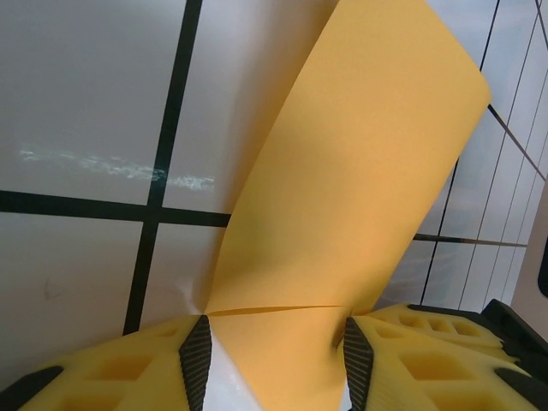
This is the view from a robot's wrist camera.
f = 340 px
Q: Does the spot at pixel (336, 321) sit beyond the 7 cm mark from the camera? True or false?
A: true
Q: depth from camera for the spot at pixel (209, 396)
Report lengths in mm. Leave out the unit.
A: 106
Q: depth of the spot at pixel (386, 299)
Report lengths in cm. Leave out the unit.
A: 18.6
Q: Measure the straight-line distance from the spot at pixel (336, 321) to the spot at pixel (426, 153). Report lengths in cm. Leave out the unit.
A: 7.1
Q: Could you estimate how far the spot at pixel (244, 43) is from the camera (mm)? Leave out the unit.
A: 89
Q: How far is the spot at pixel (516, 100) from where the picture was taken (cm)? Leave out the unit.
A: 29.0
